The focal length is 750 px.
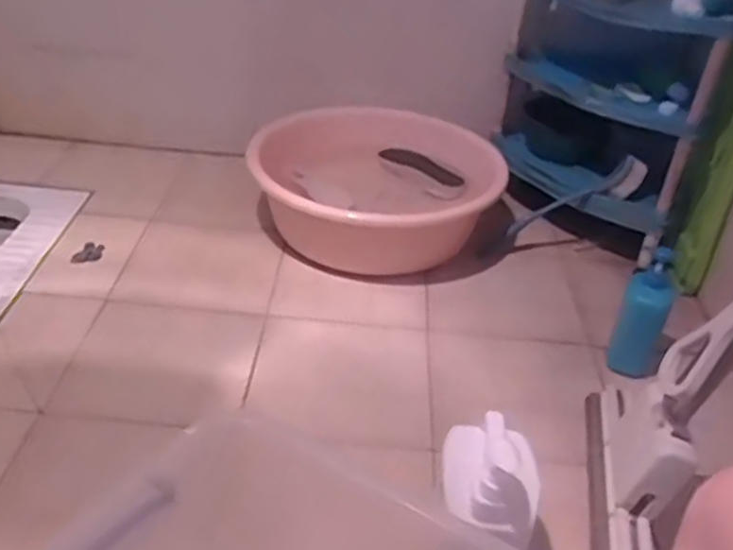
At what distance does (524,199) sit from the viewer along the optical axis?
73.92 inches

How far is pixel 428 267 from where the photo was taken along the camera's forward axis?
1522 millimetres

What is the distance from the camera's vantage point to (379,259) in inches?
60.12

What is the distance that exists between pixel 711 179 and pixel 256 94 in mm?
1179

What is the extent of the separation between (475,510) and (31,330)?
838 mm

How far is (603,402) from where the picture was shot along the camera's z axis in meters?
1.179

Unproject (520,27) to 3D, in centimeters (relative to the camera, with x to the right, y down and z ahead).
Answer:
(33.6, -53.7, 163.7)

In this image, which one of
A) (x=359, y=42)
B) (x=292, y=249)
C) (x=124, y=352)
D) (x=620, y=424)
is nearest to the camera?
(x=620, y=424)

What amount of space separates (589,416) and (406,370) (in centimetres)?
30.3

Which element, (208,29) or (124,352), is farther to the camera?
(208,29)

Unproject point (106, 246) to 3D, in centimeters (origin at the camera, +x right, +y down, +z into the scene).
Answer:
(-52.6, -5.8, 150.9)

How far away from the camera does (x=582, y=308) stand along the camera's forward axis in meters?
1.530

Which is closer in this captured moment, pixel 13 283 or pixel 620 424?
pixel 620 424

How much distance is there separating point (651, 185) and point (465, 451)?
2.963ft

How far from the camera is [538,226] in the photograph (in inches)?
66.04

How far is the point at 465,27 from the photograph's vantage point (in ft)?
5.498

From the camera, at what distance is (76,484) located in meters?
1.009

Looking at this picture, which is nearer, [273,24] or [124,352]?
[124,352]

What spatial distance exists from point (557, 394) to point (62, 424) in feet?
2.588

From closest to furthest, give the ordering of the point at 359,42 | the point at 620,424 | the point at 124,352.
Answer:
1. the point at 620,424
2. the point at 124,352
3. the point at 359,42

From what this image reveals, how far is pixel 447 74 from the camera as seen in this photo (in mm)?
1814

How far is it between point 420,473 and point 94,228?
884 millimetres

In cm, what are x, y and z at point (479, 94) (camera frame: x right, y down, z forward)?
(27.6, -44.2, 184.0)
